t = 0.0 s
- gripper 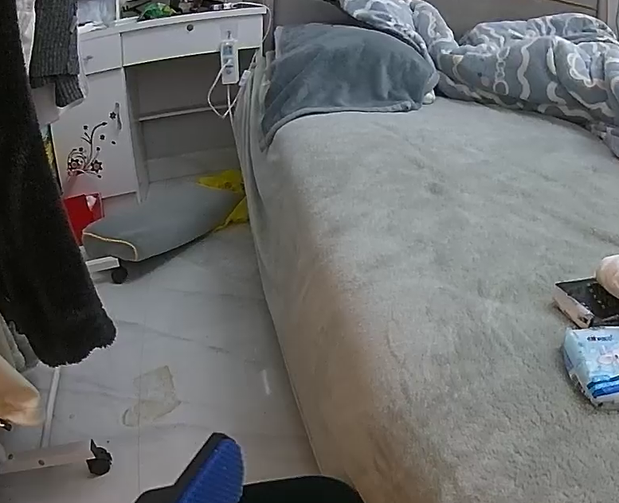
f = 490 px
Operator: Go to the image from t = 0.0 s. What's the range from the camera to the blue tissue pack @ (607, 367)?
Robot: 28.3 cm
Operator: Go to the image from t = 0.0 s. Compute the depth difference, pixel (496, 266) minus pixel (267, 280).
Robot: -54.9 cm
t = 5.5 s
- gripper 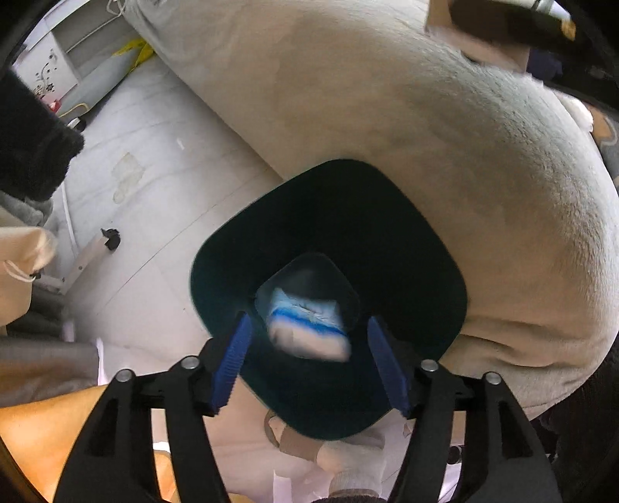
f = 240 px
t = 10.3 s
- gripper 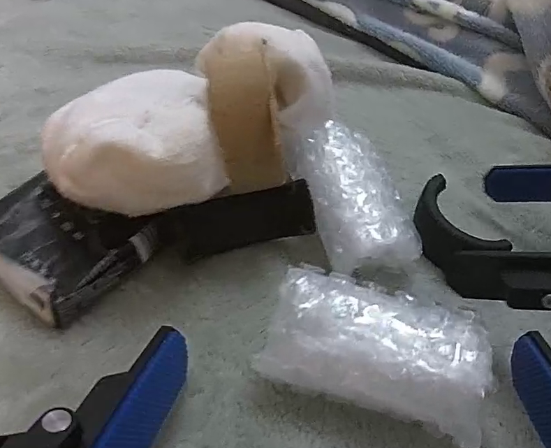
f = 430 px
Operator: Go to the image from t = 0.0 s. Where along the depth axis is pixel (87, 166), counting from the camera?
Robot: 160.4 cm
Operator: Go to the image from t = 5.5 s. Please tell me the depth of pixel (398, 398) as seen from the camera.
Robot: 6.8 cm
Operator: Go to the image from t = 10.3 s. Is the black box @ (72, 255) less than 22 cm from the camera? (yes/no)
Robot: Yes
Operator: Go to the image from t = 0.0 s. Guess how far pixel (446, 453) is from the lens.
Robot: 28.6 cm
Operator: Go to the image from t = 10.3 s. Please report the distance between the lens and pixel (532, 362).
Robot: 9.3 cm
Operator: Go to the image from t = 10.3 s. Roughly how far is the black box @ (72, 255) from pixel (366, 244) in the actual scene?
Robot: 10.1 cm
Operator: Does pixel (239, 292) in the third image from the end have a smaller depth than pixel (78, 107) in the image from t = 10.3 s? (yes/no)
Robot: No
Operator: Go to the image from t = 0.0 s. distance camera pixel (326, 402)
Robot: 50.4 cm
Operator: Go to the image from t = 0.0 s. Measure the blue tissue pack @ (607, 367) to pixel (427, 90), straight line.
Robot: 96.9 cm
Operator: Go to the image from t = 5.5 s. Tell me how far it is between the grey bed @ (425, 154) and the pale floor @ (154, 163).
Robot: 63.5 cm
